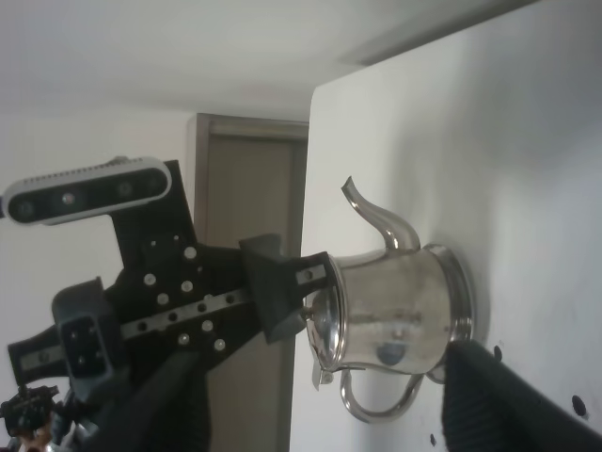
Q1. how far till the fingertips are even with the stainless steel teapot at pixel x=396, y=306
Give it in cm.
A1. about 19.9 cm

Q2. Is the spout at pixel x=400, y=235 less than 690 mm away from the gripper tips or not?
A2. yes

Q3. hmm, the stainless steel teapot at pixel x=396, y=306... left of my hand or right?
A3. right

